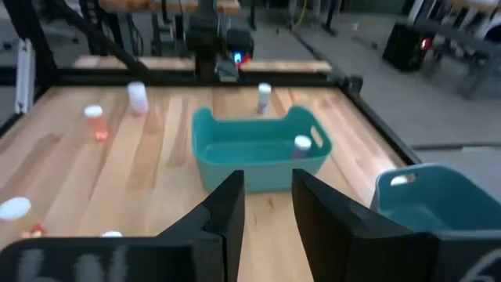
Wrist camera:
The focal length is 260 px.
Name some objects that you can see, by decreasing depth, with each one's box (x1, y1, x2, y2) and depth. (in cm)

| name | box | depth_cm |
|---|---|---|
| black box | [383, 23, 434, 71] | 286.8 |
| white-capped bottle | [258, 83, 272, 114] | 53.7 |
| white-capped bottle | [128, 81, 149, 114] | 49.9 |
| teal plastic bin | [192, 107, 332, 193] | 46.5 |
| orange bottle | [84, 105, 108, 142] | 42.5 |
| white-capped bottle | [293, 135, 312, 159] | 39.3 |
| teal plastic bin | [375, 164, 501, 232] | 37.4 |
| orange bottle | [0, 197, 43, 236] | 27.0 |

